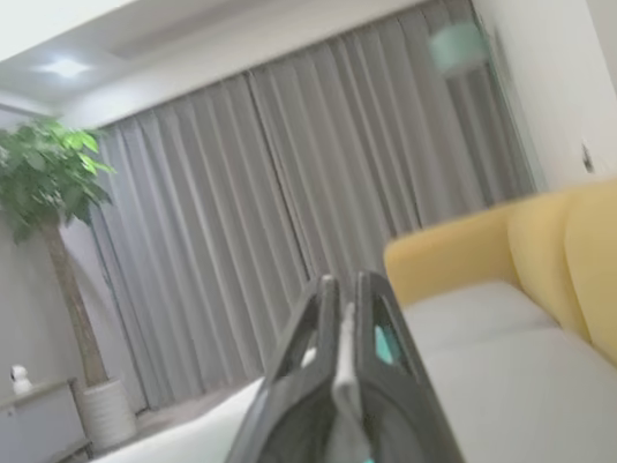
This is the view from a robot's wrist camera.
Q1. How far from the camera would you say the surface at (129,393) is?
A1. 397.0 centimetres from the camera.

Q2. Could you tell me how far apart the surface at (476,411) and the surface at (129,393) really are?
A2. Around 344.4 centimetres, point to point.

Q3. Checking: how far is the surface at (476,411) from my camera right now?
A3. Roughly 98.8 centimetres from the viewpoint.

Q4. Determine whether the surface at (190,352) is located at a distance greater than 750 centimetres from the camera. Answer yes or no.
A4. no

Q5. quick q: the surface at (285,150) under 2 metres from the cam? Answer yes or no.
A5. no

